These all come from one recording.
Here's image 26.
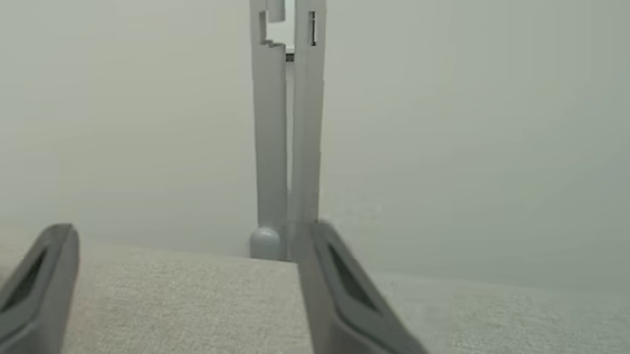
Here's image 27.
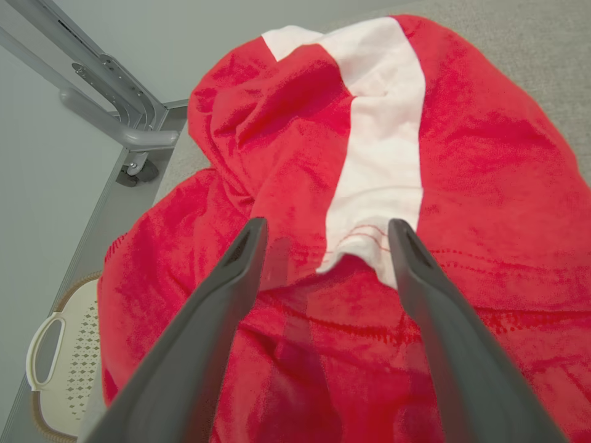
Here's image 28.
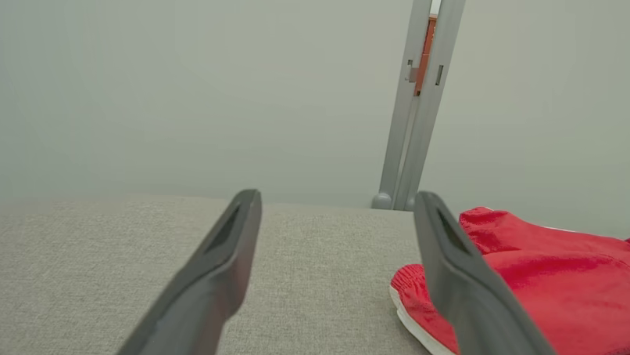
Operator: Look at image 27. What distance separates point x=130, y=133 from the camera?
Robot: 0.738 m
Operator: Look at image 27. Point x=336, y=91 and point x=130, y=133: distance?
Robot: 0.731 m
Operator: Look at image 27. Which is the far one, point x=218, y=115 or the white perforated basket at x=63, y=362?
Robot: The white perforated basket at x=63, y=362
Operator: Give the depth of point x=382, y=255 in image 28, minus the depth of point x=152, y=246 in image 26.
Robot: -0.374 m
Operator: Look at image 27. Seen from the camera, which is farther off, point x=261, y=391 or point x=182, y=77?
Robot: Point x=182, y=77
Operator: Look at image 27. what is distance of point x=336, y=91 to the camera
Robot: 0.155 m
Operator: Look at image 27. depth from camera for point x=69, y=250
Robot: 0.663 m
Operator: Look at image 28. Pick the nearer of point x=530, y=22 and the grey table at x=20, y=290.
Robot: The grey table at x=20, y=290
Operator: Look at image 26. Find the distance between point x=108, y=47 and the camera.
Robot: 0.642 m
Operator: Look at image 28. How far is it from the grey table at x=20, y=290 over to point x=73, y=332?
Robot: 0.072 m
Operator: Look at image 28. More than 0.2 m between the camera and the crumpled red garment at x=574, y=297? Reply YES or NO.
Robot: YES
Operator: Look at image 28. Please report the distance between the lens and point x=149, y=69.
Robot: 0.659 m
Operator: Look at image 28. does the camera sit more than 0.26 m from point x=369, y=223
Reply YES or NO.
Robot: YES
